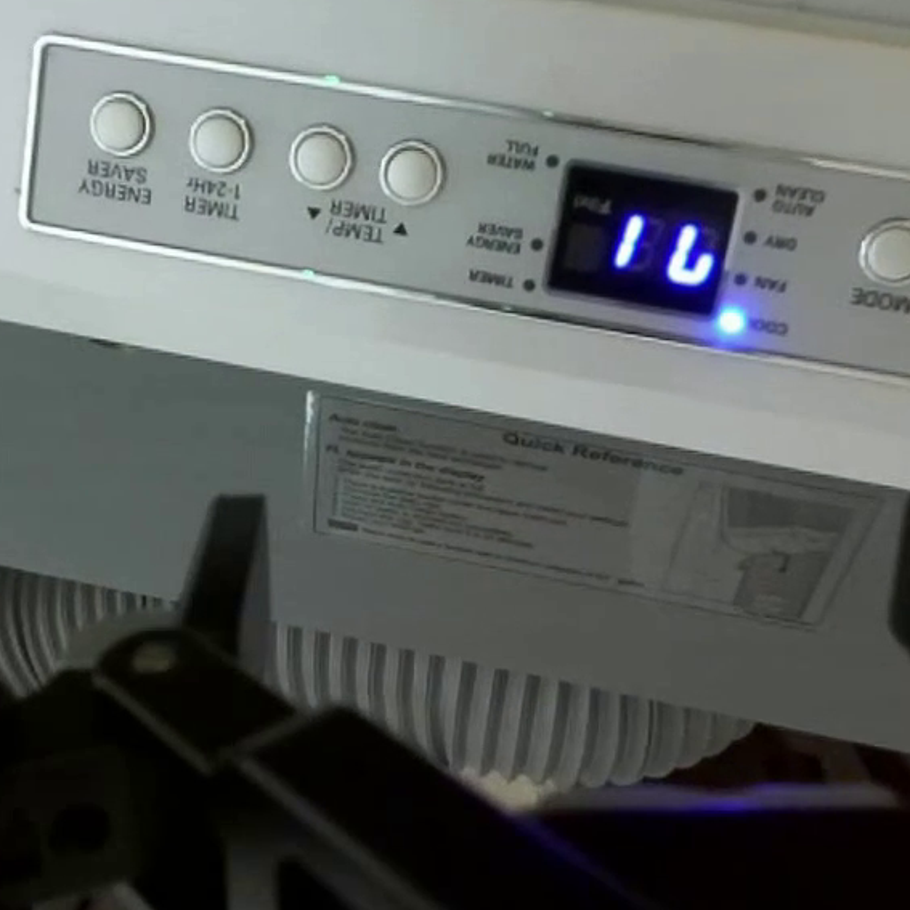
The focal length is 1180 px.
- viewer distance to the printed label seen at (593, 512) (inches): 13
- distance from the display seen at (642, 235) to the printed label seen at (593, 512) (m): 0.09
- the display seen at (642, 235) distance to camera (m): 0.28
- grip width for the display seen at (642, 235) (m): 0.04
